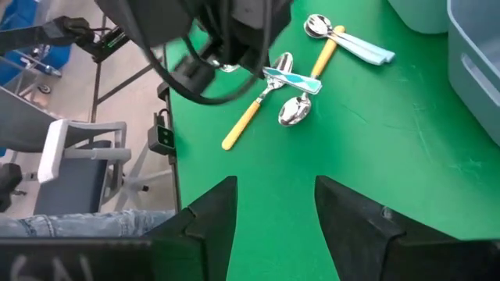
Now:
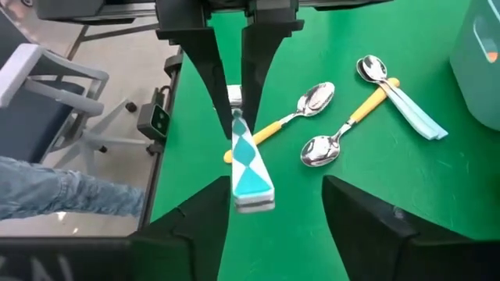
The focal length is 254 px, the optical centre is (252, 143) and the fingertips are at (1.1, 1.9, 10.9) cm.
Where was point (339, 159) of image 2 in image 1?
[313, 111]
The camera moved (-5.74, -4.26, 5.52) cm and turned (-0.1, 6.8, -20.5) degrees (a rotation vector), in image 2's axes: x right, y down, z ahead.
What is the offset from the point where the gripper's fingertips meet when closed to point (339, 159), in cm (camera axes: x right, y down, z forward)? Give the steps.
Same point in image 1: (313, 111)
Lens distortion: small
Without the rotation = (313, 111) rotated by (0.1, -6.8, 20.5) degrees = (290, 129)
Disparity in x = 290 - 339 = -49 px
Pixels from centre = 290 - 252 = 38 px
Depth = (focal length * move right - pixels from centre * move ahead) / disparity = (254 * (-5.74) - 38 * 5.52) / (-49) = (-1457.96 - 209.76) / (-49) = -1667.72 / (-49) = 34.0 cm
Right of the camera = (x - centre x) * depth / focal length = (339 - 252) * 34.0 / 254 = 11.6 cm
Down from the camera = (y - centre y) * depth / focal length = (159 - 143) * 34.0 / 254 = 2.1 cm
Offset = (right, down, depth) - fingertips = (11.6, 2.1, 34.0) - (1.1, 1.9, 10.9) = (10.5, 0.2, 23.1) cm
Is that point where the fingertips would close? no
